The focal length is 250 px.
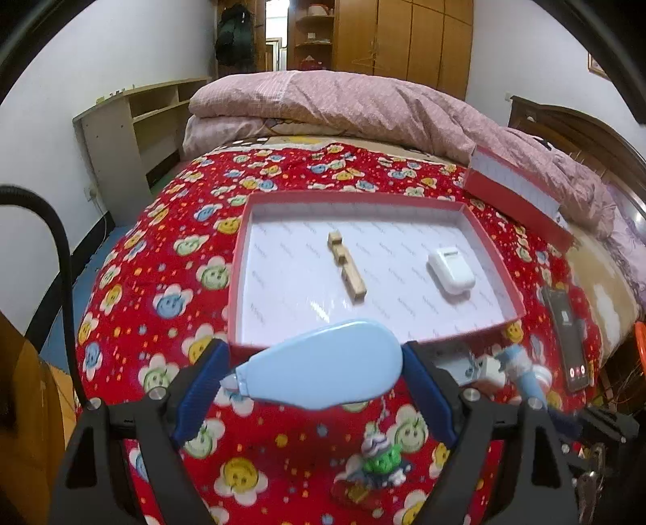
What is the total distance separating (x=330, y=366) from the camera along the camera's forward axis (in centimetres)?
10.2

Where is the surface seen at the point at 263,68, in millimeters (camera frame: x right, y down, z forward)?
(-542, -2311, 1996)

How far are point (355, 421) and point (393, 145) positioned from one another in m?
0.725

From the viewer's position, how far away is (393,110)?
0.589m

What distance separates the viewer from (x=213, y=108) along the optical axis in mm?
584

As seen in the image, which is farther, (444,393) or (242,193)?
(242,193)

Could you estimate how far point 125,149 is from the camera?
837 millimetres

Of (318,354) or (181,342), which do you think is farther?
(181,342)

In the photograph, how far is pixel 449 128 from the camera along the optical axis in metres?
0.574

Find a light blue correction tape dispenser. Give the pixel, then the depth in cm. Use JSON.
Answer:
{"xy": [323, 370], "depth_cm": 10.2}

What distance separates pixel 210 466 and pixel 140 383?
90 millimetres

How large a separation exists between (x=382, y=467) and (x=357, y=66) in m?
2.997

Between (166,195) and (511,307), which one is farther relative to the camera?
(166,195)

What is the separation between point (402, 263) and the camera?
0.249m

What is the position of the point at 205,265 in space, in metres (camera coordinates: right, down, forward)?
(-0.107, -0.011, 0.231)

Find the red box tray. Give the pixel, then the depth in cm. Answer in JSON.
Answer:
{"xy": [403, 296], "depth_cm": 22.4}

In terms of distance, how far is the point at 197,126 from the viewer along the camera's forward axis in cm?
62.5

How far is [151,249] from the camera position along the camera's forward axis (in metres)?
0.242

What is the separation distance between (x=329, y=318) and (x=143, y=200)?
4.316 feet
